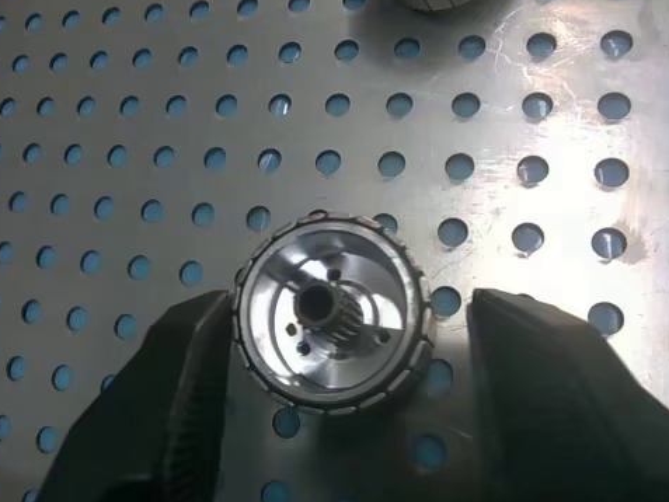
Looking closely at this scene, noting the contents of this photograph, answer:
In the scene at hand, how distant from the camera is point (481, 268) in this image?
115 millimetres

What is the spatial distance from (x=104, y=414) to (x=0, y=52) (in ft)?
0.498

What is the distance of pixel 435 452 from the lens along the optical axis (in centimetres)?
10.6

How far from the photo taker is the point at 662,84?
0.118 m

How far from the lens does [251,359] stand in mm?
103

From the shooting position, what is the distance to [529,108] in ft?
0.402

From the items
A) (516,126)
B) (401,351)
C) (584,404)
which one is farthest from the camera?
(516,126)

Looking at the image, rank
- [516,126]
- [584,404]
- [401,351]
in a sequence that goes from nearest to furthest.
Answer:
[584,404]
[401,351]
[516,126]

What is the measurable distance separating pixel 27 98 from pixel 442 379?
143 millimetres

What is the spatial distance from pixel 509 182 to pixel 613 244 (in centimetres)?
2.3

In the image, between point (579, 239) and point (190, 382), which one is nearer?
point (190, 382)

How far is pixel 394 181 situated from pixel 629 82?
0.052 meters

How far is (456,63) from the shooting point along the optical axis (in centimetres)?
12.9

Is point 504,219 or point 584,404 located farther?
point 504,219

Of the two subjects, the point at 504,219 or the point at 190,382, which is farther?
the point at 504,219

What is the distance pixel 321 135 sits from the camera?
0.132 meters

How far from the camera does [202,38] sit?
5.84 inches

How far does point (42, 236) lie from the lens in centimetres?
14.3

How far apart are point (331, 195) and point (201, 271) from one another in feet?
0.117

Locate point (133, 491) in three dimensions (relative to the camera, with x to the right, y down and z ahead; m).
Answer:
(-0.023, 0.027, 0.059)

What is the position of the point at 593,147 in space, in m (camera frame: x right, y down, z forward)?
(0.053, -0.021, 0.117)

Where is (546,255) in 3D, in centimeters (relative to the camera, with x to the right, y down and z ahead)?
(4.2, 0.1, 11.3)
